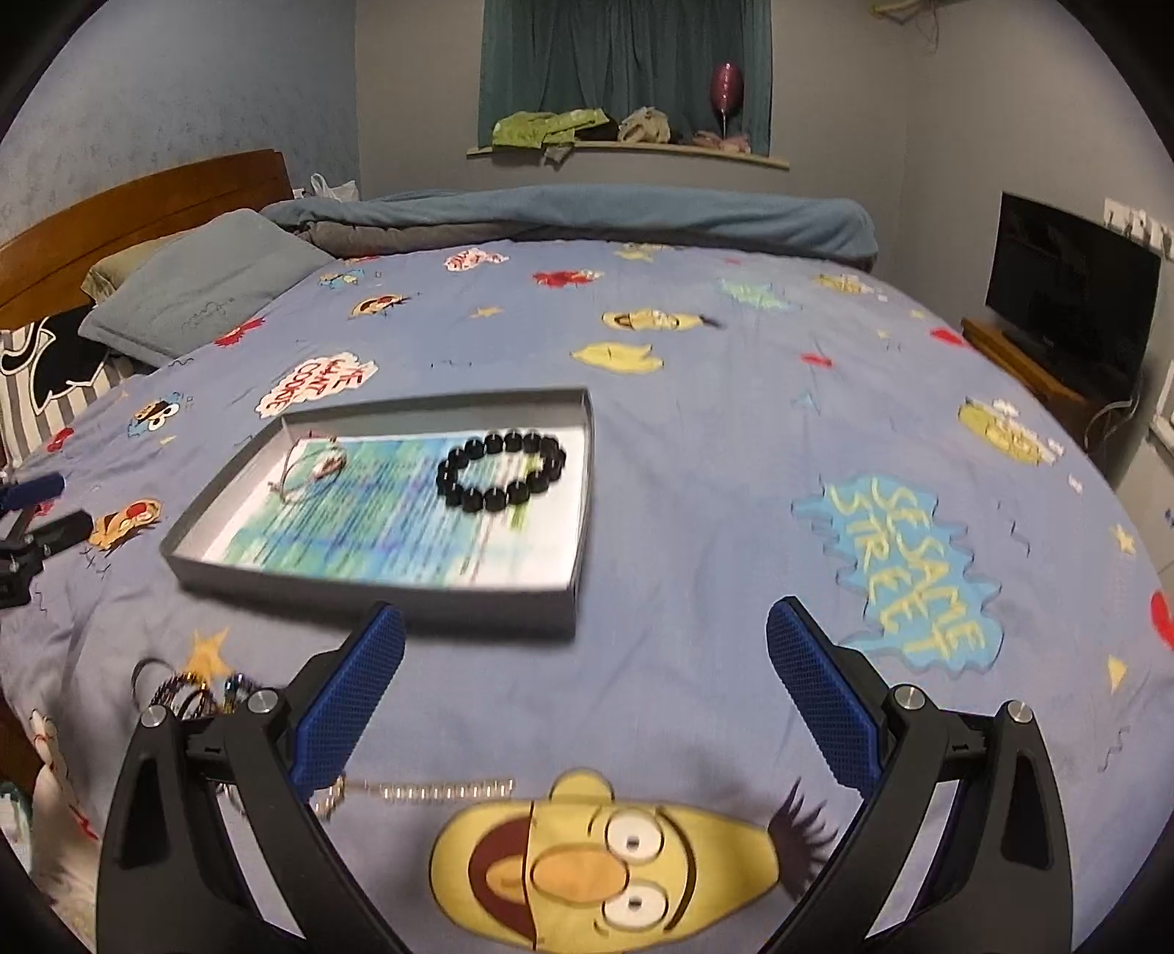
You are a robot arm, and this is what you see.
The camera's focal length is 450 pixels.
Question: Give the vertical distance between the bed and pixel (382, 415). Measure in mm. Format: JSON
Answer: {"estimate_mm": 18}

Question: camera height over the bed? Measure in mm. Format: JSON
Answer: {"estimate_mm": 189}

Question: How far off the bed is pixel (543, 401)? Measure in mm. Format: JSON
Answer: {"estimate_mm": 24}

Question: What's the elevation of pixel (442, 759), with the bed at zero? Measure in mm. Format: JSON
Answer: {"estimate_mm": 0}

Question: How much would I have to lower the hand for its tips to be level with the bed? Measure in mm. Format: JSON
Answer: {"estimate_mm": 80}

